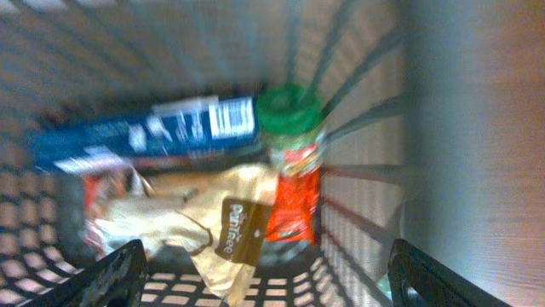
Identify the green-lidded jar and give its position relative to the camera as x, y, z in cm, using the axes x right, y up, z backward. (1.9, 4.6, -28.4)
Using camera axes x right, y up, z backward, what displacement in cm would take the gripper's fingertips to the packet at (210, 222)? (-6.4, -4.1, -20.5)
